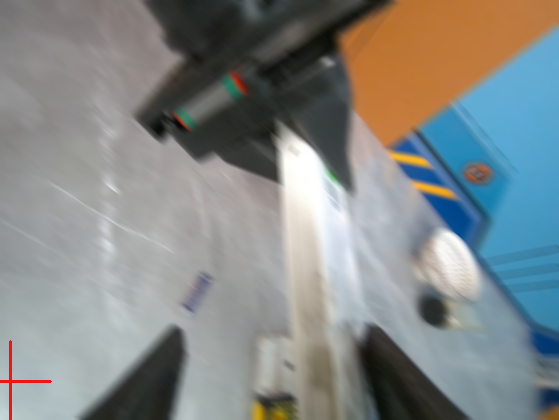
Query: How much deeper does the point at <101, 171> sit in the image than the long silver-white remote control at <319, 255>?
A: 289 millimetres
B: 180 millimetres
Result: B
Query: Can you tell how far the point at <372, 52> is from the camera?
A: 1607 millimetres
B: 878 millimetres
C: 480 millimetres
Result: C
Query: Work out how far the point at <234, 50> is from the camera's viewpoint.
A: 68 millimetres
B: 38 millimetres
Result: A
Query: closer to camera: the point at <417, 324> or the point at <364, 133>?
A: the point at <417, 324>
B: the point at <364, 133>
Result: A
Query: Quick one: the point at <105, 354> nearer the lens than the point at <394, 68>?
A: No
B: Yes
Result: B
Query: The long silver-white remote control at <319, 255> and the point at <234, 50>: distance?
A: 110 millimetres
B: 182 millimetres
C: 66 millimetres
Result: C
